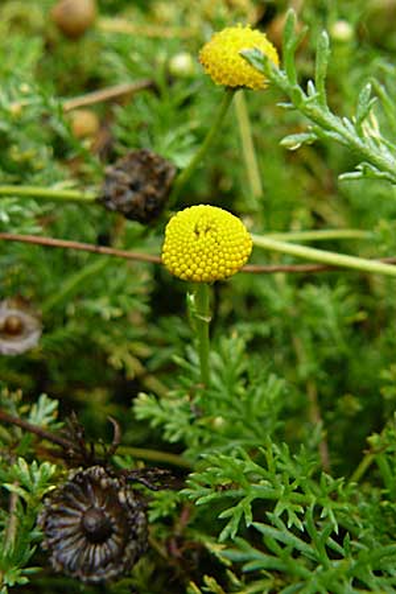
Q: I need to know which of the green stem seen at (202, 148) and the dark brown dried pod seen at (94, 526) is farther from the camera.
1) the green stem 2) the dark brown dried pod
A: 1)
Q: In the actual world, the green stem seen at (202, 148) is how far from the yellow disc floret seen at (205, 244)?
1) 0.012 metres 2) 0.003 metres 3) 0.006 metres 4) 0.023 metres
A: 4)
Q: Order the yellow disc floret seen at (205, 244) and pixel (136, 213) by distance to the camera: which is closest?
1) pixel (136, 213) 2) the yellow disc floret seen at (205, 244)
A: 2)
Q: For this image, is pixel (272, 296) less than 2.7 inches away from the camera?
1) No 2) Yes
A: 1)
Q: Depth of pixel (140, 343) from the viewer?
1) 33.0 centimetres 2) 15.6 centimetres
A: 2)
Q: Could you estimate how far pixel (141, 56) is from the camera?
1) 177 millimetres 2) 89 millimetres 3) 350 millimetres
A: 1)
